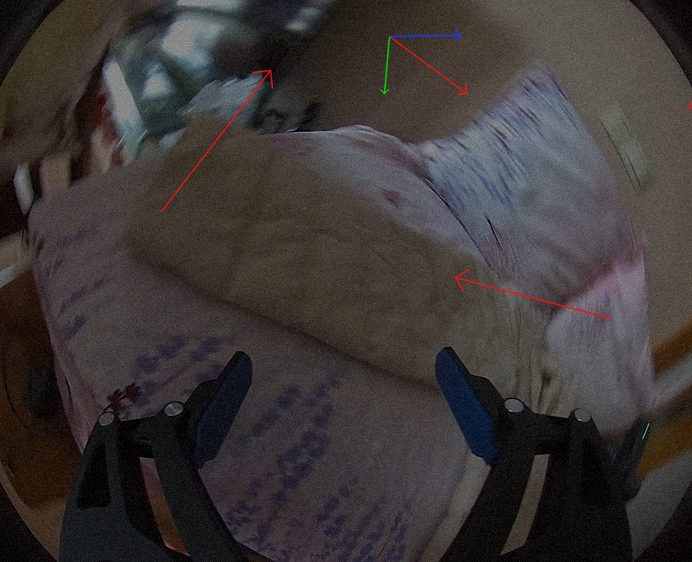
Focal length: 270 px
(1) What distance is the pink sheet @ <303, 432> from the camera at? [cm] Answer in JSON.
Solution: {"answer_cm": 12.1}
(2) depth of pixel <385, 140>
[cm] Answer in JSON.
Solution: {"answer_cm": 37.3}
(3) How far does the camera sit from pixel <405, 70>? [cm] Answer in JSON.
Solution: {"answer_cm": 45.0}
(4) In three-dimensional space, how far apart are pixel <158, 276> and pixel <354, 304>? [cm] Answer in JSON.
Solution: {"answer_cm": 11.5}
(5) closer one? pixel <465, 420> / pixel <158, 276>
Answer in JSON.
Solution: {"answer": "pixel <465, 420>"}
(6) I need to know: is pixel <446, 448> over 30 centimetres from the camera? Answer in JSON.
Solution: {"answer": false}
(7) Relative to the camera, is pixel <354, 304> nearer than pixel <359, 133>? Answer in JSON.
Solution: {"answer": true}
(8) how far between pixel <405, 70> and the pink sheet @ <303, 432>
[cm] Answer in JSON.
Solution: {"answer_cm": 66.3}
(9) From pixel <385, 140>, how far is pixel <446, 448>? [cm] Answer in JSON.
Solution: {"answer_cm": 40.8}
